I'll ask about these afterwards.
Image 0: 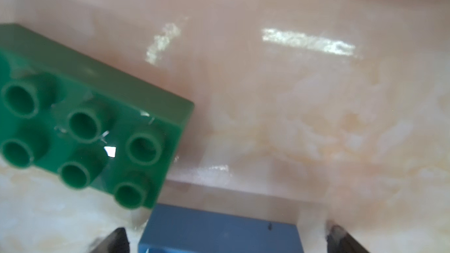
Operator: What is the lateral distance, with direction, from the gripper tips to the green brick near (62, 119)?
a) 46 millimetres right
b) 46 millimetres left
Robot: b)
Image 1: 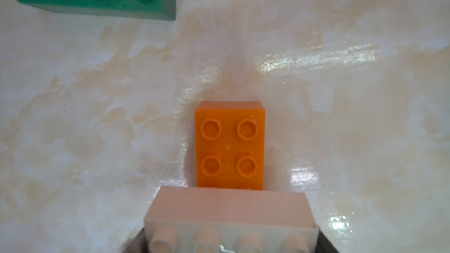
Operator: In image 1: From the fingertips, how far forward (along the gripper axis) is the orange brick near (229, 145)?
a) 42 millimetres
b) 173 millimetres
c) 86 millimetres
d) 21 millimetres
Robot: d)
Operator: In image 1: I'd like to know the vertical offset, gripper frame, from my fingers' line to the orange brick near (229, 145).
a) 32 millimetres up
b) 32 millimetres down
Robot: a)
